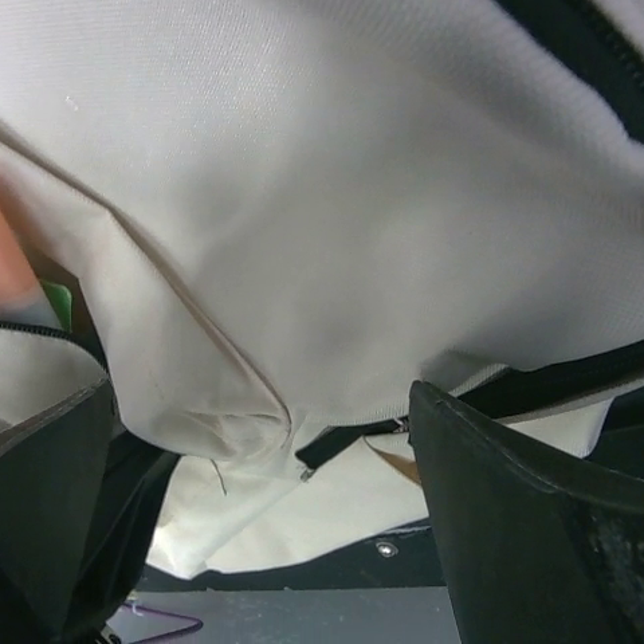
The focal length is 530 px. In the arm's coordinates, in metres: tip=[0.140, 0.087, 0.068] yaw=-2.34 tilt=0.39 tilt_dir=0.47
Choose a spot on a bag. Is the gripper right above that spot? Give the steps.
Bag: at (313, 207)
Where the gripper would land: (285, 346)
Error right in the image ≈ 0.006 m
Error up in the image ≈ 0.046 m
Image right, in the arm's axes = (cos(yaw), sin(yaw)) = (cos(-2.34), sin(-2.34)) = (-0.696, -0.718)
Image up, in the arm's axes = (-sin(yaw), cos(yaw)) = (0.718, -0.696)
Move = error right × image right + error up × image up = 0.006 × (-0.696, -0.718) + 0.046 × (0.718, -0.696) = (0.029, -0.036) m
Target = tip + move = (0.140, 0.087) + (0.029, -0.036) = (0.169, 0.051) m
Length of the move = √(0.029² + (-0.036)²) = 0.046 m
Lined up (within 0.02 m)? 0.046 ≥ 0.02, so no
